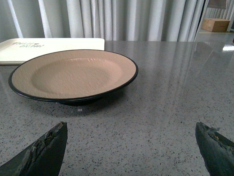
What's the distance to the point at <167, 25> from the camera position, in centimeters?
70.5 cm.
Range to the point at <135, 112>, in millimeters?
255 mm.
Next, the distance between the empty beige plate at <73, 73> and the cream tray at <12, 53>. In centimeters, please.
31.5 cm.
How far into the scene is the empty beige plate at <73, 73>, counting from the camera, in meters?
0.330 m.
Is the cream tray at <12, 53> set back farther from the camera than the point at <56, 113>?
Yes.
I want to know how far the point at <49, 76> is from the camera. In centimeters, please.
30.7 cm.
